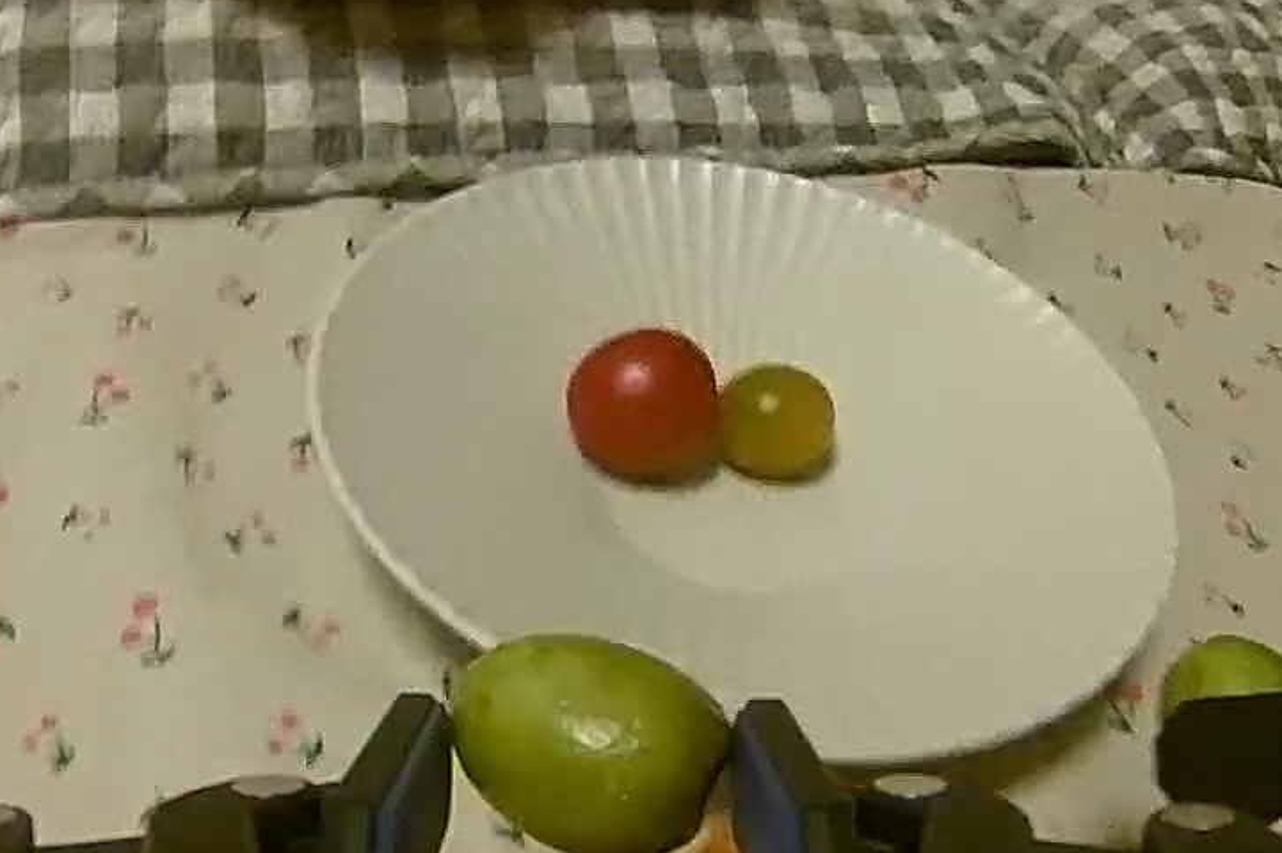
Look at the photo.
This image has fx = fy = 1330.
- camera frame: the location of the white plate near column 985, row 644 relative to the red tomato near column 642, row 402, as left/right, up/down, forward/back distances? Report lengths in inches. A rough figure will do. Use signs: + is right and up and forward.
= [3, -2, -2]
- To get the white plate near column 985, row 644 to the yellow-green tomato near column 777, row 422, which way does it have to go in the frame: down or up?
= up
- If the yellow-green tomato near column 777, row 422 stays put, which way does the white plate near column 985, row 644 go to reach it, right or left?
= left
- Which direction, right or left, gets the green fruit near column 591, row 745 over to the white plate near column 985, row 644?
= right
